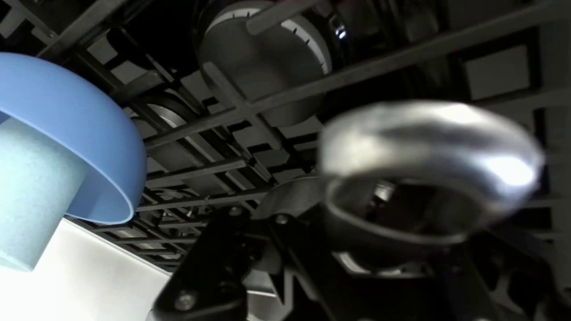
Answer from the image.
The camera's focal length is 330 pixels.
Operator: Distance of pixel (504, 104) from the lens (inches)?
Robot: 7.1 in
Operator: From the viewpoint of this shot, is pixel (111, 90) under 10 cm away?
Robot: no
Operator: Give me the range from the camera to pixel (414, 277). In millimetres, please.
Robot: 91 mm
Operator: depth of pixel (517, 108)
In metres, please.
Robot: 0.179 m
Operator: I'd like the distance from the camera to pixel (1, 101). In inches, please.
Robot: 7.8 in
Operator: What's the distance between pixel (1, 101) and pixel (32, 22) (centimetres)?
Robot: 7.6 cm
